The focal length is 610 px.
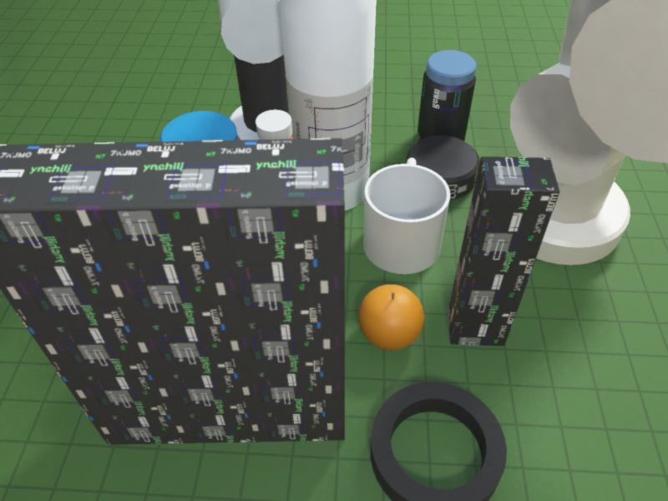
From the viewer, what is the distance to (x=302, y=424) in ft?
1.604

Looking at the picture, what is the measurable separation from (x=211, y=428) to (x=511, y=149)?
19.84 inches

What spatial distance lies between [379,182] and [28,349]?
1.247ft

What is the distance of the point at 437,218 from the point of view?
58.4 cm

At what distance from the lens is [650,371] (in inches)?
21.74

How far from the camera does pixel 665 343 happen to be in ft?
1.877

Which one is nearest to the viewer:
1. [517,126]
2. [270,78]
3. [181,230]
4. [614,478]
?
[181,230]

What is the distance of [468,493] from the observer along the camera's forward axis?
458 mm

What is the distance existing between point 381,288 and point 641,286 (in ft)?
0.908

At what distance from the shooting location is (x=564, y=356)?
22.20 inches

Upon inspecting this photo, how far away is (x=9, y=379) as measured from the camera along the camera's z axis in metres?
0.556

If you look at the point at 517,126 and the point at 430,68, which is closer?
the point at 517,126

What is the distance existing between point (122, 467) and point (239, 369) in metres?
0.163

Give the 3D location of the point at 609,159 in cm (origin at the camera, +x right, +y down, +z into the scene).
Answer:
(23.6, -7.8, 51.8)

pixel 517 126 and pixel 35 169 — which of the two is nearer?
pixel 35 169

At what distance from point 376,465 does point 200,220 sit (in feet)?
0.875

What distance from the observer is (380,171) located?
24.54 inches

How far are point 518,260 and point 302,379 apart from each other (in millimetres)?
194

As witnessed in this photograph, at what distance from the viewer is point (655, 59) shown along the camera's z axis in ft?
1.161

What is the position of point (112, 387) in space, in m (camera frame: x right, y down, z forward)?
(-0.161, 0.100, 0.441)

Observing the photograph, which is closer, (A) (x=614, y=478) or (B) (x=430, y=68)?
(A) (x=614, y=478)

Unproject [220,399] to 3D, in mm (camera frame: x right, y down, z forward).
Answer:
(-85, 112, 456)

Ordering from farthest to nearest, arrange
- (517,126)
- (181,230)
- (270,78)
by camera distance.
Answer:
1. (270,78)
2. (517,126)
3. (181,230)
